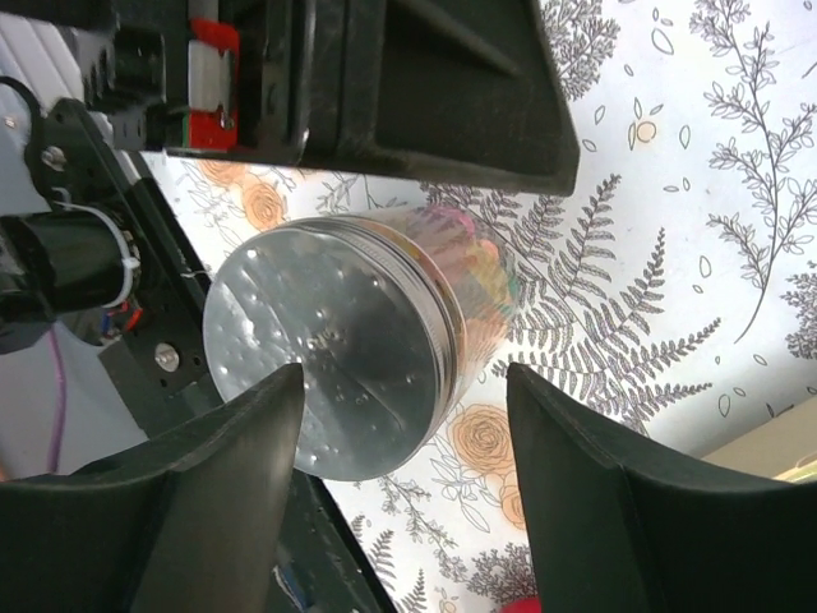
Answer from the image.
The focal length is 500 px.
The camera sees the silver lid at pixel 313,294 at a depth of 150 mm.
The off-center distance of the silver lid at pixel 313,294 from the gripper centerline is 27 mm to the left.
